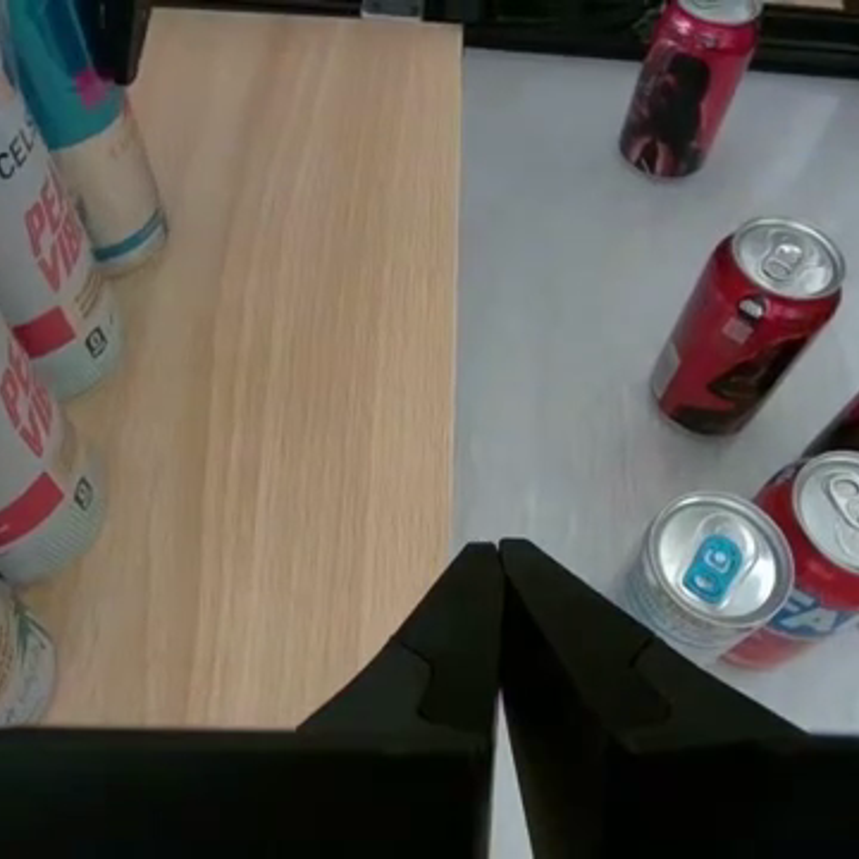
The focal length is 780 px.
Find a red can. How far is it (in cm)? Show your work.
Pixel: (705, 39)
Opposite edges: (642, 68), (730, 97)
Apparent span = √((730 − 642)² + (97 − 68)²) = 93 px
Physical span ≈ 6.2 cm
Distance = focal length × physical span ÷ apparent span = 780 × 6.2 ÷ 93 = 52.0 cm
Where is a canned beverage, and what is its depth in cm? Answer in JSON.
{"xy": [762, 301], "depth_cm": 36.1}
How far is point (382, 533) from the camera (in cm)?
25.7
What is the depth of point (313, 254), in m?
0.319
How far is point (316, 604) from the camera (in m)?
0.243
